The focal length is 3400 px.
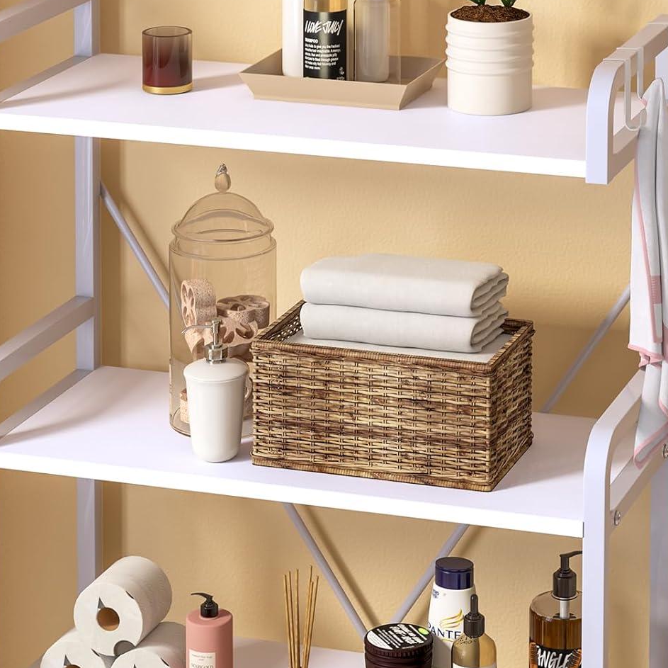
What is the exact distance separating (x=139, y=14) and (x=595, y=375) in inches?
29.1

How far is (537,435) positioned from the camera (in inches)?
158

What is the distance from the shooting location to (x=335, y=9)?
12.4 ft

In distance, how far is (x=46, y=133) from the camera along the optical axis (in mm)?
4317

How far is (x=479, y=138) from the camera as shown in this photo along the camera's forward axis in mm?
3548

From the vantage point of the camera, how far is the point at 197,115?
3.75 m

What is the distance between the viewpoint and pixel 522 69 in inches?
145

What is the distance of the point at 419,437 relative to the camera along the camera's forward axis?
3.70 metres

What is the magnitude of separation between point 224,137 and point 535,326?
71 cm

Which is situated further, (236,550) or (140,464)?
(236,550)

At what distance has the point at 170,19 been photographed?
169 inches

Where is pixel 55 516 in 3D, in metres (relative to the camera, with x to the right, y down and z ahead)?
(-0.38, 0.25, 4.69)

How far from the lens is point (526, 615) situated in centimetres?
436

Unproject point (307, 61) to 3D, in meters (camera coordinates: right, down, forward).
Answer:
(-0.03, -0.31, 3.82)

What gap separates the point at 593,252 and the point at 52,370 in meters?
0.85

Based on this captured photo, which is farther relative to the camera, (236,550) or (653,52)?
(236,550)

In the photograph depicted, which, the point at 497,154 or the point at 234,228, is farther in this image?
the point at 234,228

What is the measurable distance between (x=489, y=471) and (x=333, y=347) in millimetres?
229

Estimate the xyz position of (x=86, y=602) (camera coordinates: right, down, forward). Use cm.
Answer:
(-30, 32, 408)

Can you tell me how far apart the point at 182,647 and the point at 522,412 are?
0.56 m

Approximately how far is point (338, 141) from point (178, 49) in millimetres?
395
